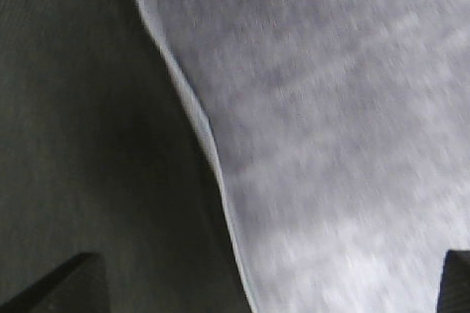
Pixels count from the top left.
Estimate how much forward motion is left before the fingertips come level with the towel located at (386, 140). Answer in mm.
126
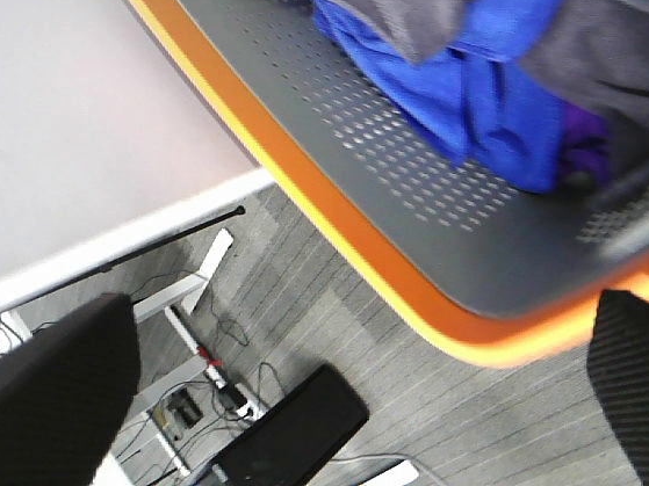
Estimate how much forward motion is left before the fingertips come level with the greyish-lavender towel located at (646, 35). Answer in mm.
206
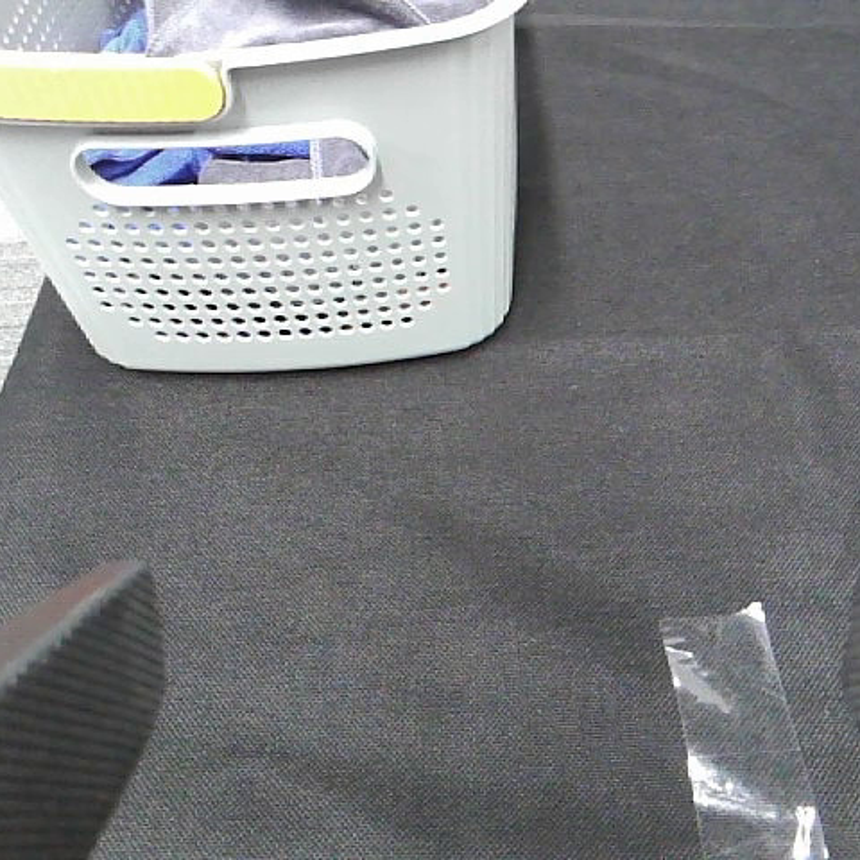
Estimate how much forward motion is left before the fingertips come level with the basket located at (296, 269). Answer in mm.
300
